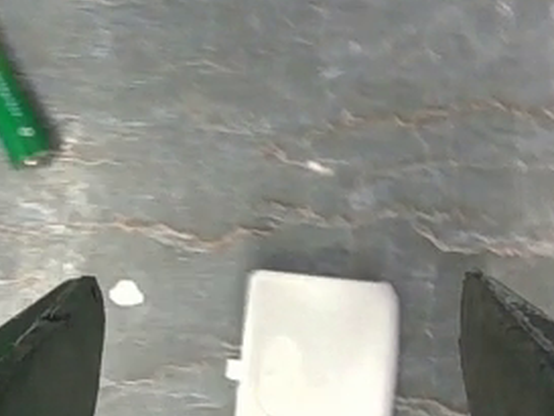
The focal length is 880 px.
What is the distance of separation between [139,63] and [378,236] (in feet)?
0.23

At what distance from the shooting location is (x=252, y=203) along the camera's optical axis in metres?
0.21

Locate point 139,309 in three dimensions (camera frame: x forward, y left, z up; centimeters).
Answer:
(21.3, 3.3, -2.4)

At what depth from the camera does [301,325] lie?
0.21 meters

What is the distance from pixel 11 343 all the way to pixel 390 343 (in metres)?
0.11

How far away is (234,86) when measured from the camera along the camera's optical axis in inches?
8.29

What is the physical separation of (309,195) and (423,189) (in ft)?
0.09

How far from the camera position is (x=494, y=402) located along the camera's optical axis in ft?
0.41

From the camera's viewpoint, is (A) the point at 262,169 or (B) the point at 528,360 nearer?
(B) the point at 528,360

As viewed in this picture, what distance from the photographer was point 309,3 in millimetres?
209

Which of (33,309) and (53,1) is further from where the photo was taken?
(53,1)

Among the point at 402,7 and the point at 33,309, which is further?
the point at 402,7

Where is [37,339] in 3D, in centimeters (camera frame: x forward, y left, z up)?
(11.3, 3.1, -1.7)

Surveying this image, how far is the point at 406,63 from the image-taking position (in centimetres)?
20.7

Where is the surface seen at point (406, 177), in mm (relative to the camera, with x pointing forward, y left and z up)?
(208, -31, 7)

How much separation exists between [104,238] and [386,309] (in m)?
0.07

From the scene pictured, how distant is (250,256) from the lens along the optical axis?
21.1 cm

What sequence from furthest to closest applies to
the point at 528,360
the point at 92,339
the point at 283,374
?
the point at 283,374 > the point at 92,339 > the point at 528,360

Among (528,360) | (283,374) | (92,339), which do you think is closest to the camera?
(528,360)

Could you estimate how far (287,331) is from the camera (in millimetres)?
206

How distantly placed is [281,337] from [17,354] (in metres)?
0.11

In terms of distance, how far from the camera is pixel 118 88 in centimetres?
21.3

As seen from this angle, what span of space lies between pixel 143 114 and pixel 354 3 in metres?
0.06
